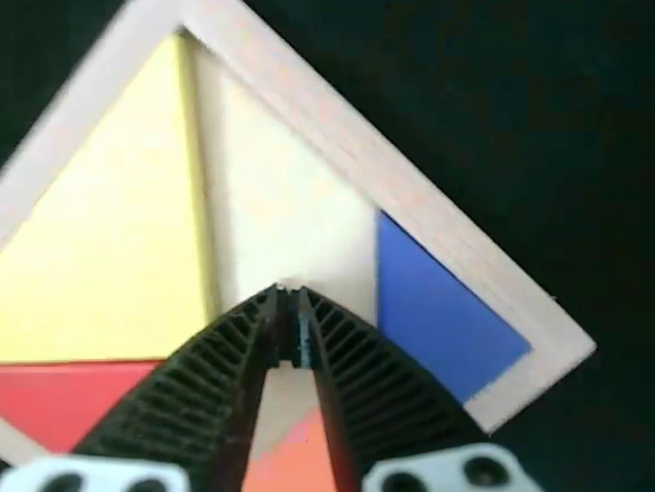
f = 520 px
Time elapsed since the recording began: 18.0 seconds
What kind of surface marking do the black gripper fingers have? They have a row of ridges or ribs running along them.
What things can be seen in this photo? A wooden frame, coloured puzzle pieces and a black gripper
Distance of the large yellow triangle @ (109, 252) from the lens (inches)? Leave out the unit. 4.9
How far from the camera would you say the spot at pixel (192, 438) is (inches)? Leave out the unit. 3.3
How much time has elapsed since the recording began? 18.0 seconds have elapsed since the recording began.
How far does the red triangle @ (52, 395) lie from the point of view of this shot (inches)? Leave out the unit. 5.5
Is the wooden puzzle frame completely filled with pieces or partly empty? It is partly empty, with bare wood showing between some pieces.
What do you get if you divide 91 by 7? 13
